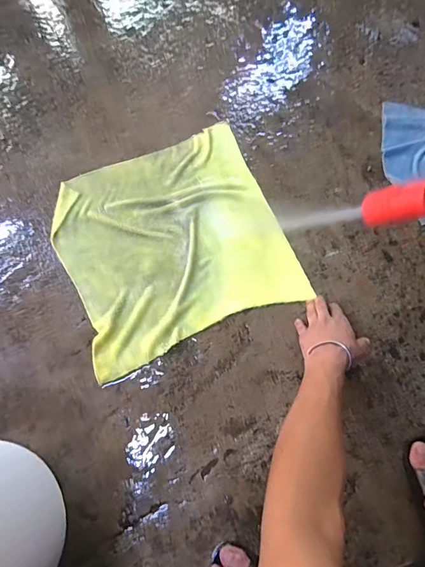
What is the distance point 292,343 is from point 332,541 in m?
0.351

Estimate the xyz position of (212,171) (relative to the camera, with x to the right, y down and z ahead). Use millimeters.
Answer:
(-1, -216, 711)

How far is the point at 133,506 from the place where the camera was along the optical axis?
55.8cm

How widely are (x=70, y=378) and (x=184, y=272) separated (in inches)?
10.21

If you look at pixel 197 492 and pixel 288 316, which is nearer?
pixel 197 492

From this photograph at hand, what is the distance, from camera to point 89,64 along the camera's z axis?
0.787 m

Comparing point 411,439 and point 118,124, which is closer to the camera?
point 411,439

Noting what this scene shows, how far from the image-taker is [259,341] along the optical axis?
24.57 inches

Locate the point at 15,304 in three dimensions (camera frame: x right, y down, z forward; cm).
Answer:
(-34.6, 3.6, 64.8)

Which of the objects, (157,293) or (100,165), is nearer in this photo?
(157,293)

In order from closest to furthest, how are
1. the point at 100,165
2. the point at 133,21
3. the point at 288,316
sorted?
the point at 288,316 → the point at 100,165 → the point at 133,21

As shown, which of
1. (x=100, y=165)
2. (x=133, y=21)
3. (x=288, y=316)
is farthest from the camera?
(x=133, y=21)

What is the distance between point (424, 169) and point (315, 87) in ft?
0.914

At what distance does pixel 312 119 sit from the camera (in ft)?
2.485

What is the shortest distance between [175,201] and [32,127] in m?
0.348

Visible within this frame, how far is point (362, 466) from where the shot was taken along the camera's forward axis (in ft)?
1.879

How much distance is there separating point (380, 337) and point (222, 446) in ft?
1.048

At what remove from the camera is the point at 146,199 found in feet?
2.264

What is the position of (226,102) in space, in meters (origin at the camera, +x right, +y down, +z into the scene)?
(0.029, -0.373, 0.758)

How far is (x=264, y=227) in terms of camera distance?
0.678m

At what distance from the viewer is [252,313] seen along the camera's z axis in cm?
63.9

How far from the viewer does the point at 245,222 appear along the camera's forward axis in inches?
26.65

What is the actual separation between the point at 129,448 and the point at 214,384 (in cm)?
16.5
